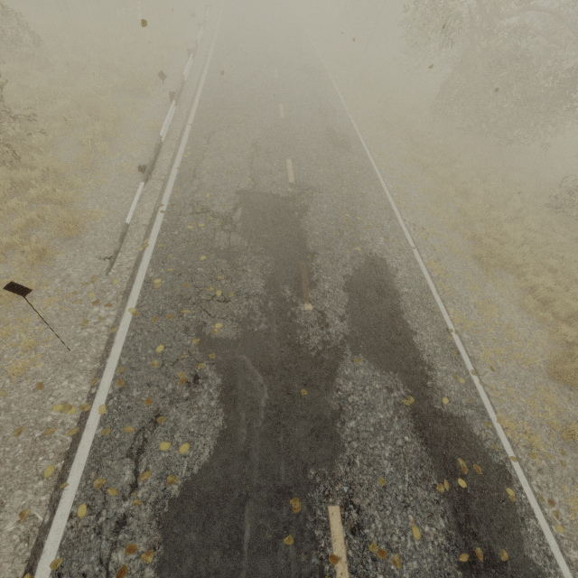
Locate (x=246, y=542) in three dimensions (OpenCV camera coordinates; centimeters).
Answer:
(-57, 337, 384)

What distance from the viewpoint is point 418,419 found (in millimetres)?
5371

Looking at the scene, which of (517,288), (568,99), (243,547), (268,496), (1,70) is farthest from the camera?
(568,99)

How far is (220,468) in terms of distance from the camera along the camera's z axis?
4301mm

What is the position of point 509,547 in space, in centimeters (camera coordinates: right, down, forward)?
(339, 397, 443)

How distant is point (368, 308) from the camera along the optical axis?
267 inches

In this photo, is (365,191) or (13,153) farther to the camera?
(365,191)

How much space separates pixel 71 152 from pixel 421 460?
38.9 ft

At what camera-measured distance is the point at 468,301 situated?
8016mm

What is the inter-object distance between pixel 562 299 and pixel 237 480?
1017 centimetres

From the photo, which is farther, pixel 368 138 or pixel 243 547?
pixel 368 138

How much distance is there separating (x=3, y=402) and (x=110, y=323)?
1.83 m

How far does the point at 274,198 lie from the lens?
8.73 metres

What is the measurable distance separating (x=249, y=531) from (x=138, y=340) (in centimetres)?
354

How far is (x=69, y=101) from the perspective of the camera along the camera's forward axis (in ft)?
31.8

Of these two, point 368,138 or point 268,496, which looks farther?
point 368,138

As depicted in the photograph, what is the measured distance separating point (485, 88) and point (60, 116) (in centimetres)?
1848

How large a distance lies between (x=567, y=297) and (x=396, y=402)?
707 cm

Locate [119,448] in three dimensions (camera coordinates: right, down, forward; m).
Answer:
(-2.50, 2.35, 4.27)

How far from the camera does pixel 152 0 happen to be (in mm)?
18453

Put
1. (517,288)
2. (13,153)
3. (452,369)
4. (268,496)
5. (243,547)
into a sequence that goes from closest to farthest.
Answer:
1. (243,547)
2. (268,496)
3. (452,369)
4. (13,153)
5. (517,288)

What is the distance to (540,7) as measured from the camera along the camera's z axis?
1306 cm

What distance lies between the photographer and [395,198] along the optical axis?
1054cm
